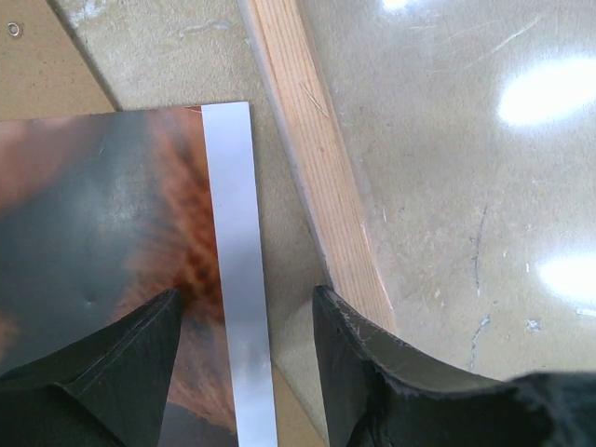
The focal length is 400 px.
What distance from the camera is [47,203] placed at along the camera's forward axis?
134 millimetres

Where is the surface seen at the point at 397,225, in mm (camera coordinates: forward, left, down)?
(156, -37, 1)

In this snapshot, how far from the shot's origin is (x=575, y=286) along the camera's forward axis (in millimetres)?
171

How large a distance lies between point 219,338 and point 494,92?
0.137 meters

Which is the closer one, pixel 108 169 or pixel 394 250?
pixel 108 169

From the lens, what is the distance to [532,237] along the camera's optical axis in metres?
0.164

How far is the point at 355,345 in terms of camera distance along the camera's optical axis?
89mm

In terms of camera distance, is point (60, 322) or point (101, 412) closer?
point (101, 412)

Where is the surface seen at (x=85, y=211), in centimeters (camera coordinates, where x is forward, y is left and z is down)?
(13.7, 7.6, -0.4)

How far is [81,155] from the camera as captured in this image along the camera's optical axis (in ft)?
0.435

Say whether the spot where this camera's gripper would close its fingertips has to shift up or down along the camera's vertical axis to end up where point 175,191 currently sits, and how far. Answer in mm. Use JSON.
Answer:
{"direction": "up", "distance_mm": 38}

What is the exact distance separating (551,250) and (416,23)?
0.103 metres

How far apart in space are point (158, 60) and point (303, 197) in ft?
0.224

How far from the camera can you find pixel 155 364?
10.6 cm

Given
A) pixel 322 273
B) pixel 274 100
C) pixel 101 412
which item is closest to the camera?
pixel 101 412

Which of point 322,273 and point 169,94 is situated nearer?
point 169,94

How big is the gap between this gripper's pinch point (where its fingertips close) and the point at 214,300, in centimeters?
1.3

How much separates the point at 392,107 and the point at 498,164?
47 mm

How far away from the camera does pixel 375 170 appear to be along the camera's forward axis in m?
0.150

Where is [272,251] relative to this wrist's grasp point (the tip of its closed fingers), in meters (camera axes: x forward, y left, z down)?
(0.005, -0.009, -0.016)

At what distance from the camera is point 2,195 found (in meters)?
0.132

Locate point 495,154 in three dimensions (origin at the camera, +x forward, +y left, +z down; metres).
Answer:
(0.155, -0.073, -0.026)

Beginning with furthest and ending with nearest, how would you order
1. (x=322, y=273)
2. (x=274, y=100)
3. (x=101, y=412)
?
(x=322, y=273) → (x=274, y=100) → (x=101, y=412)

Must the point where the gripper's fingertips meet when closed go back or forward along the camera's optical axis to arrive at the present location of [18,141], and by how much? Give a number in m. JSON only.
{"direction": "back", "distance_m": 0.018}

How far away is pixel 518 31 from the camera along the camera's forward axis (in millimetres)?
146

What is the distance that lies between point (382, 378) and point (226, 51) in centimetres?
11.5

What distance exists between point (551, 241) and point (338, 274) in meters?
0.088
